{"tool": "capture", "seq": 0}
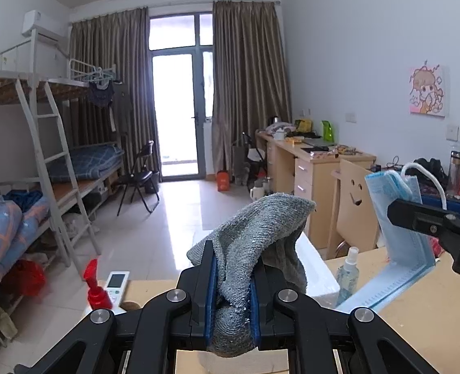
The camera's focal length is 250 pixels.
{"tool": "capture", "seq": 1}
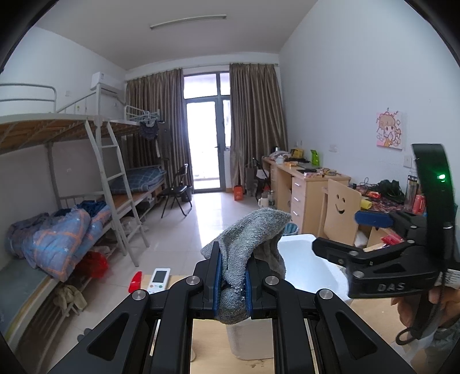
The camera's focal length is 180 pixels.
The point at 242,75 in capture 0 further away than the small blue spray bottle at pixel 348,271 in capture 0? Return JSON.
{"result": true}
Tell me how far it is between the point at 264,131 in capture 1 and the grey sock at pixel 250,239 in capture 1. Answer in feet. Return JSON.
{"result_ft": 11.6}
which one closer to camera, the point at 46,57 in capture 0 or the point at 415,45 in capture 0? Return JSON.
{"result": "point at 415,45 in capture 0"}
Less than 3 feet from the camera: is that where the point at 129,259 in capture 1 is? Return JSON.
{"result": false}
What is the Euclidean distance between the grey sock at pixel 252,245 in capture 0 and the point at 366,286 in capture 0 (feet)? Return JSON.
{"result_ft": 0.5}
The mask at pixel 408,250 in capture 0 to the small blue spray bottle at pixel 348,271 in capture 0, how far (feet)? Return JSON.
{"result_ft": 0.8}
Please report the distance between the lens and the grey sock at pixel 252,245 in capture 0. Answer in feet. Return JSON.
{"result_ft": 0.3}
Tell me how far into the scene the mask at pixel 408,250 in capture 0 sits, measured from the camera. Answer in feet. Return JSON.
{"result_ft": 0.5}
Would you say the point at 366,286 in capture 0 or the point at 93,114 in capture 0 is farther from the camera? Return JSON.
{"result": "point at 93,114 in capture 0"}
